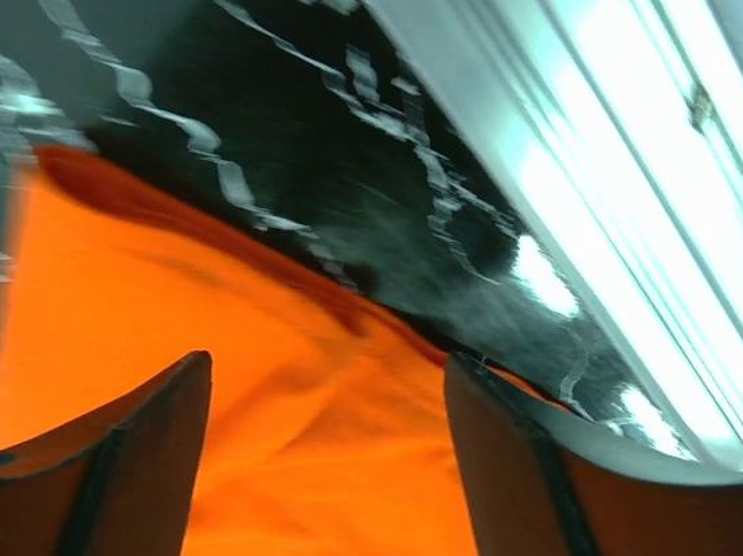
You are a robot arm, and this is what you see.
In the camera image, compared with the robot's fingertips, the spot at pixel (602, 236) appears higher.
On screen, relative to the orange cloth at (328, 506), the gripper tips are higher.
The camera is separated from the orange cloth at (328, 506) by 23.1 cm.
